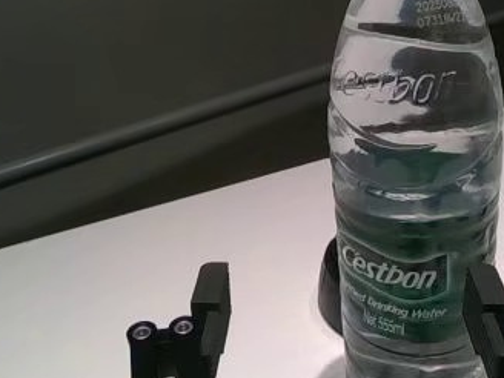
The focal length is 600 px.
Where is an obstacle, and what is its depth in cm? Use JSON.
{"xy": [412, 149], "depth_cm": 20.2}
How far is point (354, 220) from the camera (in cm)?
22.7
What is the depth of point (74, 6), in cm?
78.2
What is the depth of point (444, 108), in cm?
19.7
